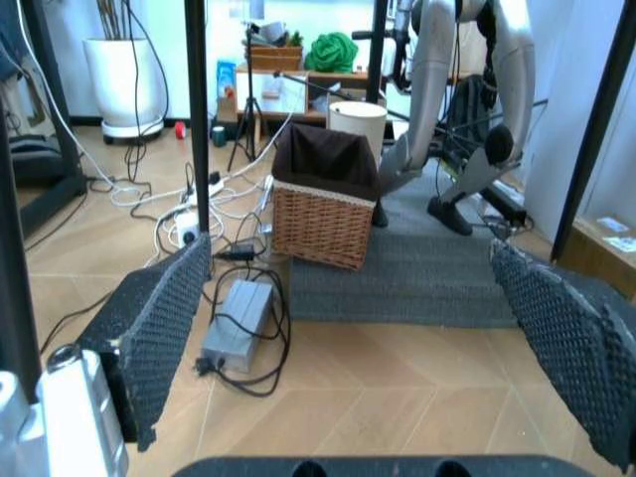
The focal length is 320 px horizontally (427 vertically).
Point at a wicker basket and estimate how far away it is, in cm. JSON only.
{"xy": [321, 226], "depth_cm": 97.4}
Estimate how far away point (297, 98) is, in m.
2.219
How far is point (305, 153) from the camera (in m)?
1.288
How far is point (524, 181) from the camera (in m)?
1.888
